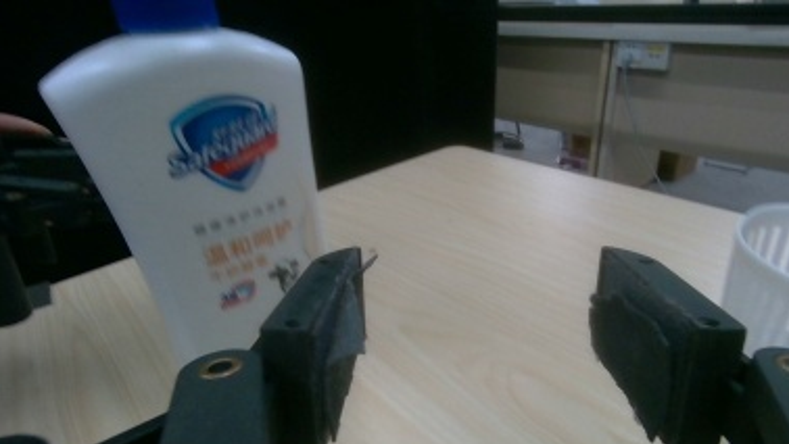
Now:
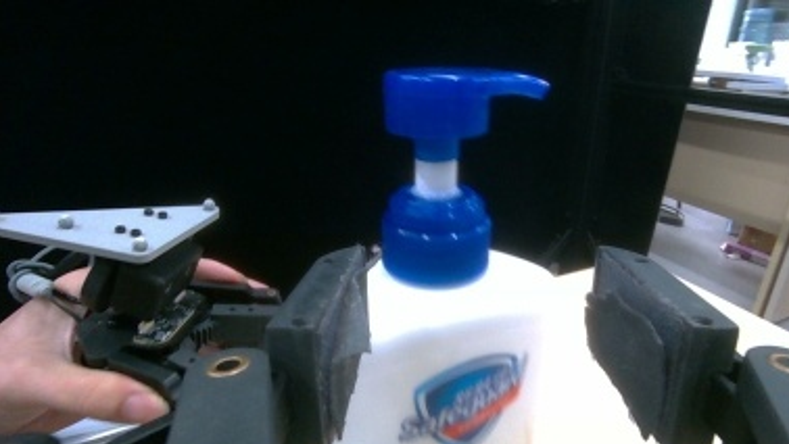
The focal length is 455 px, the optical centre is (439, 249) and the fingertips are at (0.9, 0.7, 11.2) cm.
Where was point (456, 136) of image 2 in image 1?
out of view
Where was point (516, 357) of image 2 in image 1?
[263, 105]
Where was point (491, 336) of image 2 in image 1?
[229, 77]
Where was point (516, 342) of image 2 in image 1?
[257, 89]
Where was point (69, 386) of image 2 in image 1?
out of view
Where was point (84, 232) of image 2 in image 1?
out of view
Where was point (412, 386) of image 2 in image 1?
[165, 117]
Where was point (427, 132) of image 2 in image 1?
out of view
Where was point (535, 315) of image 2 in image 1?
[269, 66]
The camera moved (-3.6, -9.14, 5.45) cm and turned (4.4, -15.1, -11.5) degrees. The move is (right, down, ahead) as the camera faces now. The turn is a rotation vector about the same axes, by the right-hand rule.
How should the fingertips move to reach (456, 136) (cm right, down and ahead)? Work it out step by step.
In image 1: out of view, so can't triangulate
Estimated depth ≈ 13.0 cm
Right of the camera = (x - centre x) × depth / focal length = (456 - 439) × 13.0 / 455 = 0.5 cm
Down from the camera = (y - centre y) × depth / focal length = (136 - 249) × 13.0 / 455 = -3.2 cm
From the fingertips = (right, down, depth) - fingertips = (0.5, -3.2, 13.0) - (0.9, 0.7, 11.2) = (-0.4, -3.9, 1.8) cm
Between the fingers? no
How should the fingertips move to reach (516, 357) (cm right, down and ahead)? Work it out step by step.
In image 1: (263, 105)
Lens distortion: small
With the camera's turn undone = (263, 105) rotated by (-4.4, 15.1, 11.5) degrees = (418, 131)
Disparity in y = 131 - 357 = -226 px
Pixels from centre = 131 - 249 = -118 px
Depth = (focal length × move down - pixels from centre × move ahead) / disparity = (455 × (-9.14) - (-118) × 5.45) / (-226) = (-4158.7 - (-643.1)) / (-226) = -3515.6 / (-226) = 15.6 cm
Right of the camera = (x - centre x) × depth / focal length = (516 - 439) × 15.6 / 455 = 2.6 cm
Down from the camera = (y - centre y) × depth / focal length = (357 - 249) × 15.6 / 455 = 3.7 cm
From the fingertips = (right, down, depth) - fingertips = (2.6, 3.7, 15.6) - (0.9, 0.7, 11.2) = (1.7, 3.0, 4.4) cm
Between the fingers? no
